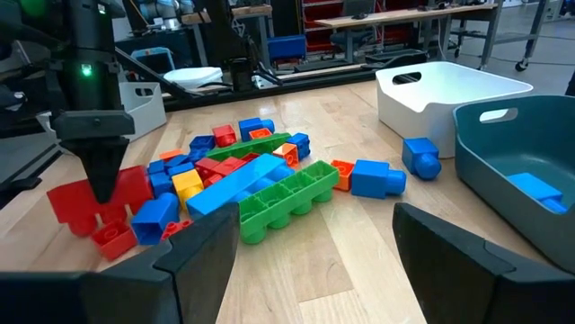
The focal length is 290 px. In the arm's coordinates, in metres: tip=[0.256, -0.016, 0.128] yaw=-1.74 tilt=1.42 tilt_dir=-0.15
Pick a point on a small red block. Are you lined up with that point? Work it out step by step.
Small red block: pixel (112, 238)
Where the gripper would land if lowered vertically: below the picture
Error right in the picture ≈ -0.213 m
Error up in the picture ≈ 0.137 m
Picture right, in the arm's axes = (cos(yaw), sin(yaw)) = (cos(-1.74), sin(-1.74)) = (-0.168, -0.986)
Picture up, in the arm's axes = (-sin(yaw), cos(yaw)) = (0.986, -0.168)
Move = error right * picture right + error up * picture up = -0.213 * (-0.168, -0.986) + 0.137 * (0.986, -0.168) = (0.171, 0.187) m
Goal = tip + move = (0.256, -0.016) + (0.171, 0.187) = (0.427, 0.171) m
Length of the move = sqrt(0.171^2 + 0.187^2) = 0.253 m
Lined up (within 0.02 m)? 0.253 >= 0.02, so no
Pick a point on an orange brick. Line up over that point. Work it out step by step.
Orange brick: pixel (344, 166)
Where the gripper would land if lowered vertically: below the picture
Error right in the picture ≈ 0.041 m
Error up in the picture ≈ 0.229 m
Picture right, in the arm's axes = (cos(yaw), sin(yaw)) = (cos(-1.74), sin(-1.74)) = (-0.168, -0.986)
Picture up, in the arm's axes = (-sin(yaw), cos(yaw)) = (0.986, -0.168)
Move = error right * picture right + error up * picture up = 0.041 * (-0.168, -0.986) + 0.229 * (0.986, -0.168) = (0.219, -0.079) m
Goal = tip + move = (0.256, -0.016) + (0.219, -0.079) = (0.475, -0.095) m
Length of the move = sqrt(0.219^2 + (-0.079)^2) = 0.233 m
Lined up already (within 0.02 m)? 0.233 >= 0.02, so no
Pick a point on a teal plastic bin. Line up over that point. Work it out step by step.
Teal plastic bin: pixel (514, 140)
Where the gripper would land if lowered vertically: below the picture
Error right in the picture ≈ 0.261 m
Error up in the picture ≈ 0.249 m
Picture right, in the arm's axes = (cos(yaw), sin(yaw)) = (cos(-1.74), sin(-1.74)) = (-0.168, -0.986)
Picture up, in the arm's axes = (-sin(yaw), cos(yaw)) = (0.986, -0.168)
Move = error right * picture right + error up * picture up = 0.261 * (-0.168, -0.986) + 0.249 * (0.986, -0.168) = (0.202, -0.299) m
Goal = tip + move = (0.256, -0.016) + (0.202, -0.299) = (0.458, -0.315) m
Length of the move = sqrt(0.202^2 + (-0.299)^2) = 0.361 m
Lined up already (within 0.02 m)? 0.361 >= 0.02, so no
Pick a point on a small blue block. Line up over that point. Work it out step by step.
Small blue block: pixel (298, 139)
Where the gripper would land if lowered vertically: below the picture
Error right in the picture ≈ -0.013 m
Error up in the picture ≈ 0.298 m
Picture right, in the arm's axes = (cos(yaw), sin(yaw)) = (cos(-1.74), sin(-1.74)) = (-0.168, -0.986)
Picture up, in the arm's axes = (-sin(yaw), cos(yaw)) = (0.986, -0.168)
Move = error right * picture right + error up * picture up = -0.013 * (-0.168, -0.986) + 0.298 * (0.986, -0.168) = (0.296, -0.037) m
Goal = tip + move = (0.256, -0.016) + (0.296, -0.037) = (0.552, -0.053) m
Length of the move = sqrt(0.296^2 + (-0.037)^2) = 0.298 m
Lined up already (within 0.02 m)? 0.298 >= 0.02, so no
